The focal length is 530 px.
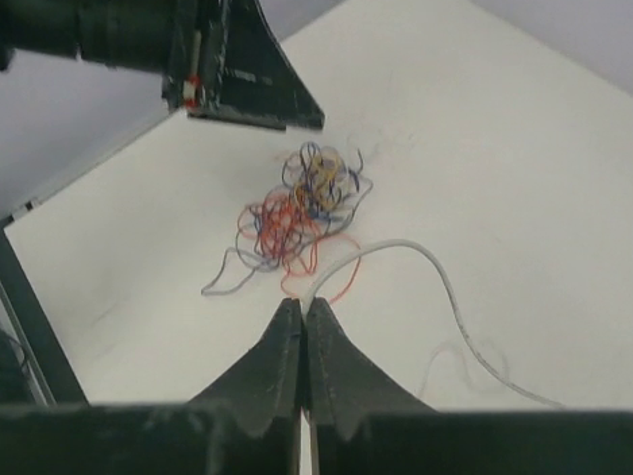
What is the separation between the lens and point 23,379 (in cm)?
56.1

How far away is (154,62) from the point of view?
0.32 meters

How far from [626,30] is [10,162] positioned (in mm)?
792

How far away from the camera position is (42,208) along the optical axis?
69.0 cm

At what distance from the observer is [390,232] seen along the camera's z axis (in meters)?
0.59

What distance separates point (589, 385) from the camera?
481 mm

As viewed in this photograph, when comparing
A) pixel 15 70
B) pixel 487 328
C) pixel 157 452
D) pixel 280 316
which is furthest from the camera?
pixel 15 70

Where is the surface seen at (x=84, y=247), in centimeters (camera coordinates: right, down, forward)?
(-28.8, 1.2, 64.7)

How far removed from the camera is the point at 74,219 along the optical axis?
26.43 inches

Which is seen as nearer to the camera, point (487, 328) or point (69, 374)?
point (487, 328)

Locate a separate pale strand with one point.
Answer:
(416, 246)

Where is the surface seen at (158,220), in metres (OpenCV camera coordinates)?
(-0.195, -0.021, 0.648)

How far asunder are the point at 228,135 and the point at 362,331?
32.5 cm

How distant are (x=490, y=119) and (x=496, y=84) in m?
0.06

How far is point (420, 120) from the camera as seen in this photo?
663 mm

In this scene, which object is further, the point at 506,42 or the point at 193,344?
the point at 506,42

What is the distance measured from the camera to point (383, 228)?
1.950ft

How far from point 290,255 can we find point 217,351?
132 mm
